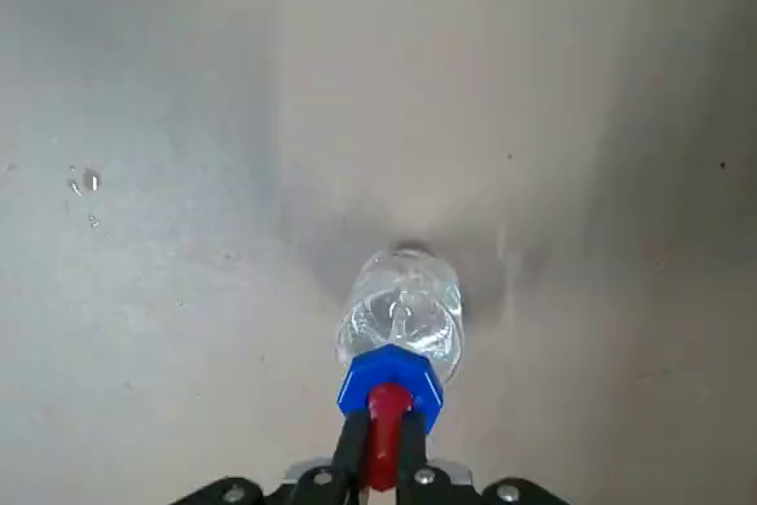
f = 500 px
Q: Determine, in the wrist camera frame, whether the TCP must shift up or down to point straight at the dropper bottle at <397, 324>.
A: up
